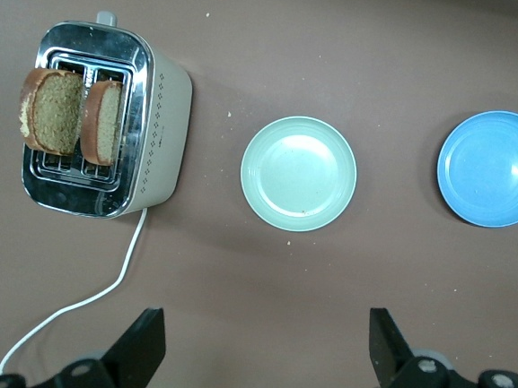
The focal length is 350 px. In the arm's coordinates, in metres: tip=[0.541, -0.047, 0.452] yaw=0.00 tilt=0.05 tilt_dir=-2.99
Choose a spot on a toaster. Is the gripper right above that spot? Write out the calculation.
Toaster: pixel (99, 50)
Going straight down, the gripper lands at: (297, 194)
Error right in the image ≈ -0.241 m
Error up in the image ≈ 0.209 m
Image right, in the arm's axes = (cos(yaw), sin(yaw)) = (cos(0.00), sin(0.00)) = (1.000, 0.000)
Image up, in the arm's axes = (-sin(yaw), cos(yaw)) = (0.000, 1.000)
Move = error right × image right + error up × image up = -0.241 × (1.000, 0.000) + 0.209 × (0.000, 1.000) = (-0.241, 0.209) m
New position = tip + move = (0.541, -0.047) + (-0.241, 0.209) = (0.300, 0.162) m
Length of the move = √((-0.241)² + 0.209²) = 0.319 m
Lined up (within 0.02 m)? 0.319 ≥ 0.02, so no
